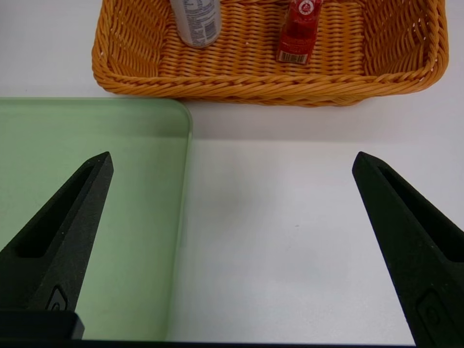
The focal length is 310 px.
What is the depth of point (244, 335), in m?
0.282
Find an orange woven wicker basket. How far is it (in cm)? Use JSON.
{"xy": [379, 57], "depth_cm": 30.3}
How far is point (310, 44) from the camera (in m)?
0.298
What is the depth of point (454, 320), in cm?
6.6
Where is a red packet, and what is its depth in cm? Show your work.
Pixel: (299, 30)
Opposite edges: (283, 27), (316, 33)
Size in pixels = √((316 - 283)² + (33 - 27)²) = 34 px
Real size ≈ 3.1 cm
Depth = focal length · real size / size in pixels = 310 · 3.1 / 34 = 28.3 cm
